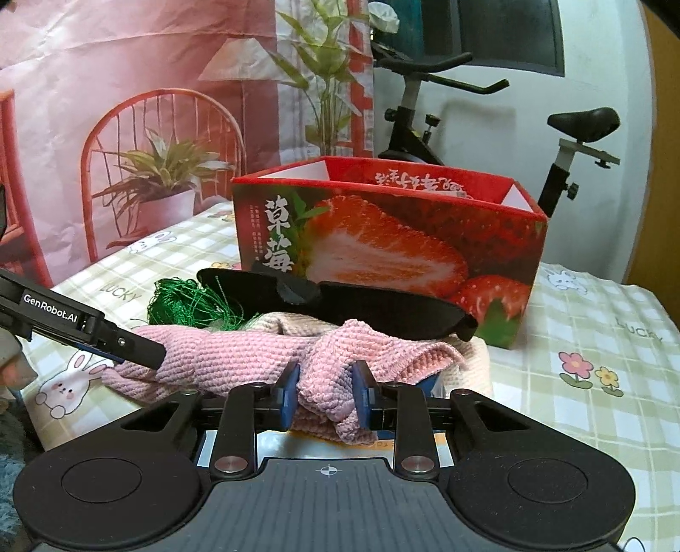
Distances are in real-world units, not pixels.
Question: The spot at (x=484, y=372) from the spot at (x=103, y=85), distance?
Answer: Best guess: 0.775 m.

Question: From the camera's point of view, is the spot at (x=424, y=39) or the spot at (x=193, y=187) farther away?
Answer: The farther one is the spot at (x=424, y=39).

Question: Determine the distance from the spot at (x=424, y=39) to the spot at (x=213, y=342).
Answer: Around 1.728 m, point to point.

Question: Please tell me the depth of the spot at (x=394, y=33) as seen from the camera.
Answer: 1.163 m from the camera.

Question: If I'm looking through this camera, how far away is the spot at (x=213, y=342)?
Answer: Approximately 0.169 m.

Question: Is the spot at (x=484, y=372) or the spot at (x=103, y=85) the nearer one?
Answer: The spot at (x=484, y=372), by the look of it.

